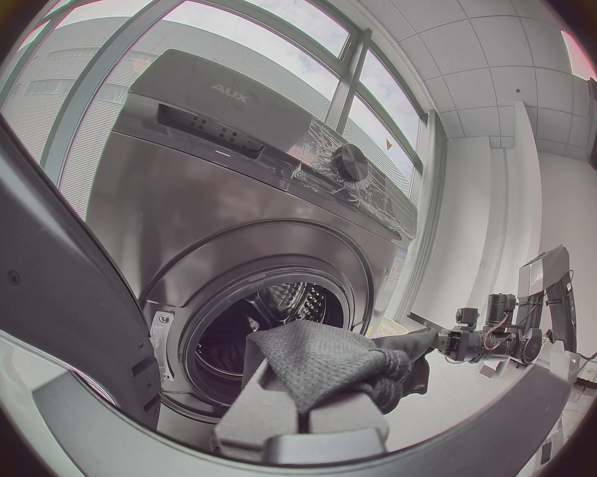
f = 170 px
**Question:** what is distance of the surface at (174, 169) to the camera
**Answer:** approximately 5.5 inches

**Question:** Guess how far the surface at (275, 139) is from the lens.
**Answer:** approximately 6.9 inches

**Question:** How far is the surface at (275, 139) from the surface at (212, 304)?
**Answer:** approximately 8.2 inches

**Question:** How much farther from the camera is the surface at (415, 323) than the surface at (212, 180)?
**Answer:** approximately 61.0 inches

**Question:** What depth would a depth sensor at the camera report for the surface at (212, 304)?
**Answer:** approximately 7.4 inches

